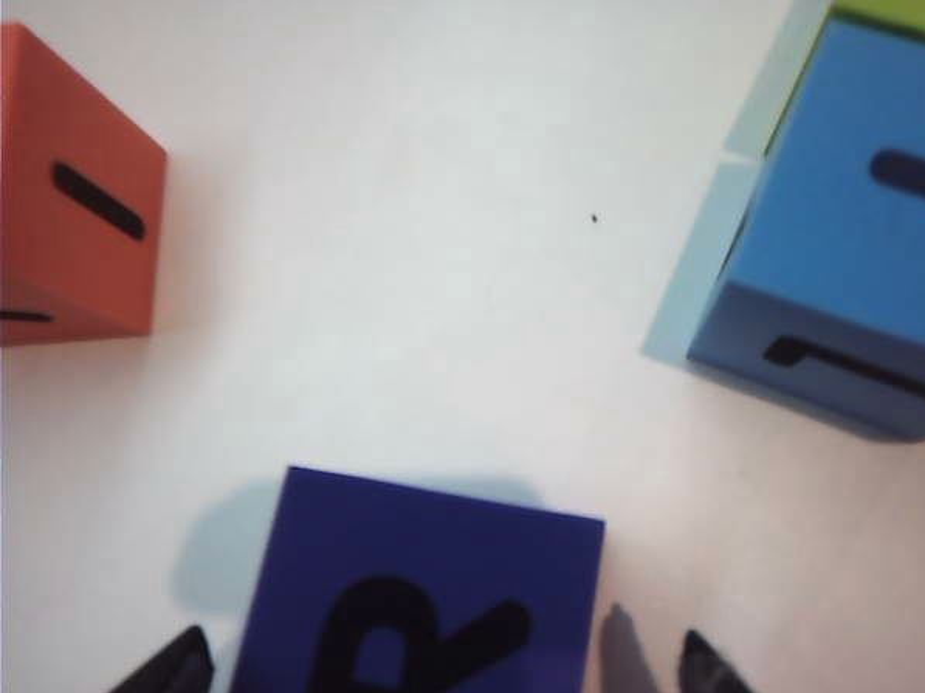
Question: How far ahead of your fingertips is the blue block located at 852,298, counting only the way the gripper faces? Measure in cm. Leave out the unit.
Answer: 3.7

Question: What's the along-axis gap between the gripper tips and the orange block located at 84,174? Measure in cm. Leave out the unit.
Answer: 8.9

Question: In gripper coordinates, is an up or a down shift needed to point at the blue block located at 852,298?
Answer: up

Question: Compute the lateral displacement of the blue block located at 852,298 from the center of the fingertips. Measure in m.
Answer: right: 0.062

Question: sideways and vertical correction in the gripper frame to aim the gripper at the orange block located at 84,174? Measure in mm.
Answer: left: 83; up: 43

